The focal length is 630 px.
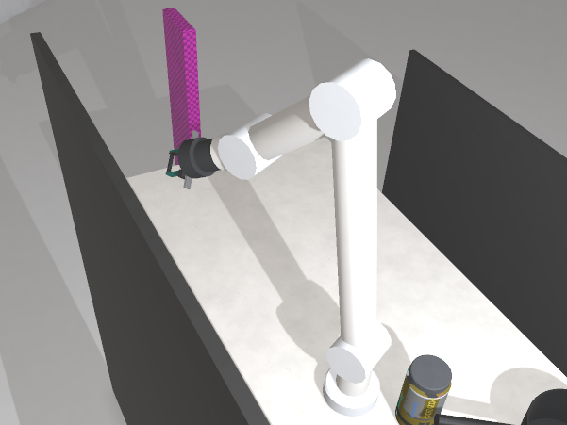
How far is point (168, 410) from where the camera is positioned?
3.843 ft

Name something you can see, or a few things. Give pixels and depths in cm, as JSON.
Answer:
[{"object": "jar", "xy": [423, 394], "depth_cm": 104.5}]

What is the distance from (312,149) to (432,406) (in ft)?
3.02

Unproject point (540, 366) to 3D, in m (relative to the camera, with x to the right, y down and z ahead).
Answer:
(0.530, 0.318, 1.253)

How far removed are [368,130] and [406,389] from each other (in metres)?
0.50

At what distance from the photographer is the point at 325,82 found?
78.6 cm

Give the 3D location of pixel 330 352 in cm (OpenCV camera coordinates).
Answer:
(8.2, 24.5, 108.3)

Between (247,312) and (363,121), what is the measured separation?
66.2 centimetres

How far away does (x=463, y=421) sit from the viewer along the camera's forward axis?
1.02 m

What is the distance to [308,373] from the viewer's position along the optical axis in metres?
1.22

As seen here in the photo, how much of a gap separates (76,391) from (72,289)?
18.74 inches

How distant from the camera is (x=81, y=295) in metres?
2.49

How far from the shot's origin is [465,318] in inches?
52.80

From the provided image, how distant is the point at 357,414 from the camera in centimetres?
114.4

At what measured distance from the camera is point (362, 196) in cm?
87.9
